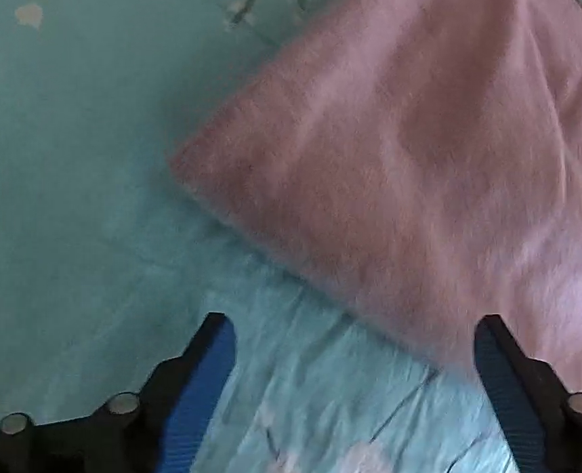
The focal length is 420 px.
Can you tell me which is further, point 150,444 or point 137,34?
point 137,34

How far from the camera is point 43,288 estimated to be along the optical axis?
0.367 feet

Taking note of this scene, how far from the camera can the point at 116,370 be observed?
0.118 metres

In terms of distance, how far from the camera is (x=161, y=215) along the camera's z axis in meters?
0.132

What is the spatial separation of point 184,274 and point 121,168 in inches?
1.56

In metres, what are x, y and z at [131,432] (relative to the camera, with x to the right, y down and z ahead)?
(-0.032, 0.038, 0.071)

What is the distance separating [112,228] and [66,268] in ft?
0.065

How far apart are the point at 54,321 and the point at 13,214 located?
0.035m

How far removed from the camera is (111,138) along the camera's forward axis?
0.415 ft

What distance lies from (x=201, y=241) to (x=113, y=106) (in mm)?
55

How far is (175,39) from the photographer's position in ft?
0.453

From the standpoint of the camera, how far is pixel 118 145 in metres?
0.127

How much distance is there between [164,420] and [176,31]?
12.9 centimetres

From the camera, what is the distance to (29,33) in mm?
114

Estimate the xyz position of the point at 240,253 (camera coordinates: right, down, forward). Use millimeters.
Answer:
(-17, 6, 143)

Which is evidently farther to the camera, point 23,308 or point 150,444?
point 23,308

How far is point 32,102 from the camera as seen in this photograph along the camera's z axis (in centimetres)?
11.5

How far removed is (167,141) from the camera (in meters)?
0.135

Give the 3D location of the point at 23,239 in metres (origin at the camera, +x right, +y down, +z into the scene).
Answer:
(-0.083, 0.002, 0.111)
